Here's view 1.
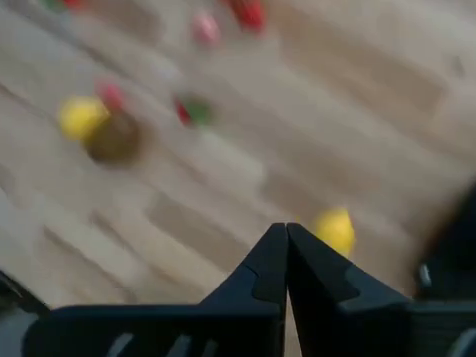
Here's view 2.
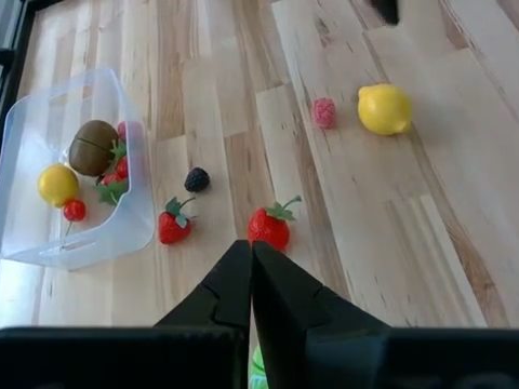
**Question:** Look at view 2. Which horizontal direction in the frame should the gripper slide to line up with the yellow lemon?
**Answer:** left

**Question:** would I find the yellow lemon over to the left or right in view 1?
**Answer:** right

